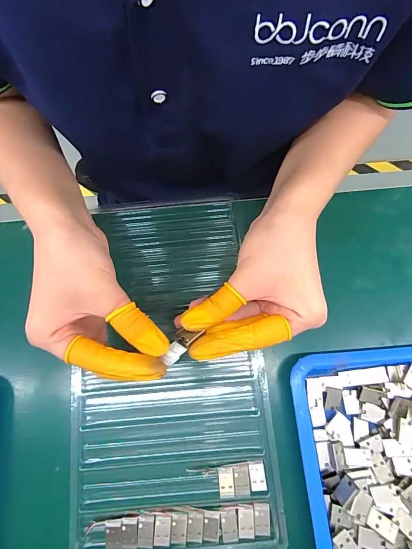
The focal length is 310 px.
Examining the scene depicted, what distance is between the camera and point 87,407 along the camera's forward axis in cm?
26.6

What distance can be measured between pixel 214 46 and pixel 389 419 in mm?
294

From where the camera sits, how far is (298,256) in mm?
209

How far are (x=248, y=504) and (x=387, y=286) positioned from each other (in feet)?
0.72

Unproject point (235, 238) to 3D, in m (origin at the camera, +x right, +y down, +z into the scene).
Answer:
(0.028, -0.035, 0.306)

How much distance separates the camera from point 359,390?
267mm

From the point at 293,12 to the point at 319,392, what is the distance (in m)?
0.26

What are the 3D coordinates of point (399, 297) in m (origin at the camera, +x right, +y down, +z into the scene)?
(0.174, 0.020, 0.296)

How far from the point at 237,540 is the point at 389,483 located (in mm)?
120

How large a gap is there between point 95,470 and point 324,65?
339 mm

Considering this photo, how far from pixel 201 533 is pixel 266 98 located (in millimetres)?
325

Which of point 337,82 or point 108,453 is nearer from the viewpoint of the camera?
point 337,82

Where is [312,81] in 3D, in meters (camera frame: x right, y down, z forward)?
(0.072, -0.132, 0.213)

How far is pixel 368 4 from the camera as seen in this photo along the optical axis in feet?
0.57

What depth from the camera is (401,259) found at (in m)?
0.31

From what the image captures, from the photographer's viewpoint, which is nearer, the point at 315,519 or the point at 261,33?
the point at 261,33

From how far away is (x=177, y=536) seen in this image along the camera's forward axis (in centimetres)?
24.3

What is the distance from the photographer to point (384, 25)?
181 mm

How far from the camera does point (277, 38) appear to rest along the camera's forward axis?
18.1cm

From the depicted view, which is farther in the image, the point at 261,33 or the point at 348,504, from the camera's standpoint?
the point at 348,504

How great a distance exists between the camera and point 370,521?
236 millimetres

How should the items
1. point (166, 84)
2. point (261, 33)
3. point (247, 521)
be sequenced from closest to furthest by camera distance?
point (261, 33) → point (166, 84) → point (247, 521)

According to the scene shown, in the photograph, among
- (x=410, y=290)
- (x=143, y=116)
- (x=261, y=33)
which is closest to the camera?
(x=261, y=33)
